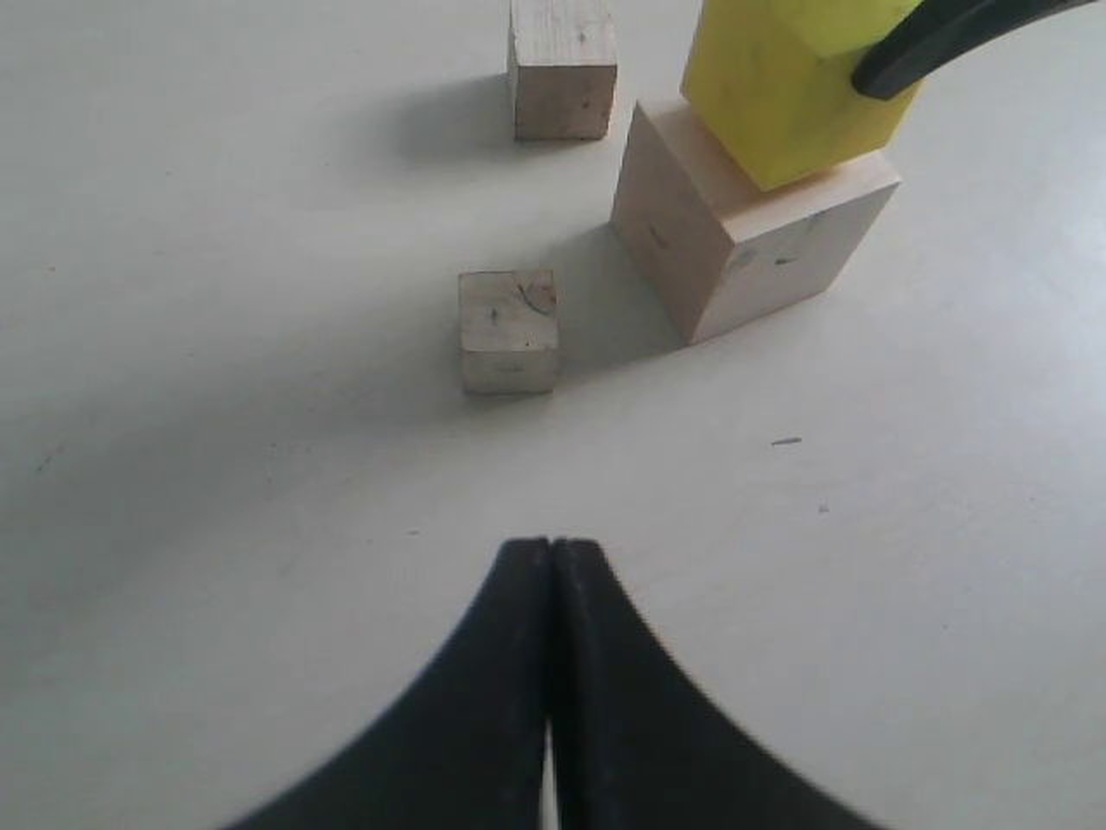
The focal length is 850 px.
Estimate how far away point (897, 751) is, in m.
0.316
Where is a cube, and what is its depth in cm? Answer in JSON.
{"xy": [728, 251], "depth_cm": 32.6}
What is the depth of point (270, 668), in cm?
31.4
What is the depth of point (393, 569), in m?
0.334
